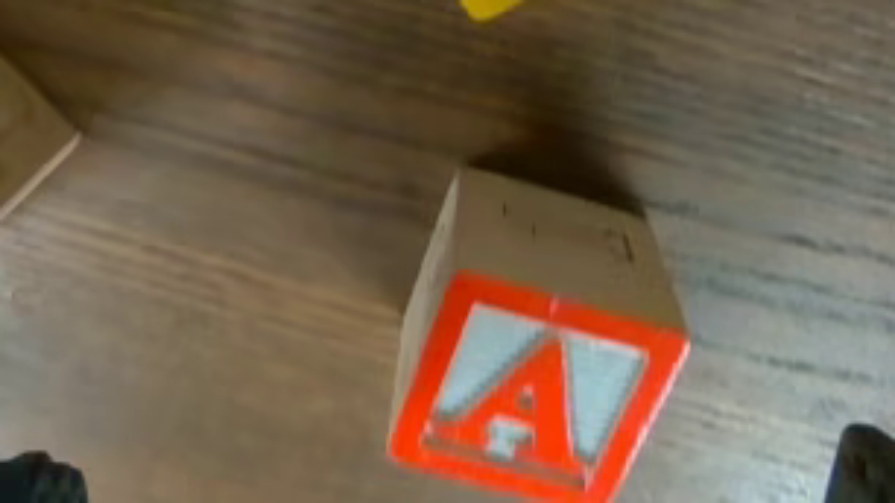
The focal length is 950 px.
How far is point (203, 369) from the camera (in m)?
0.155
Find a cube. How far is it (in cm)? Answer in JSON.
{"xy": [542, 323], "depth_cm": 11.2}
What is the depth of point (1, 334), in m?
0.155
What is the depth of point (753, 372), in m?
0.149
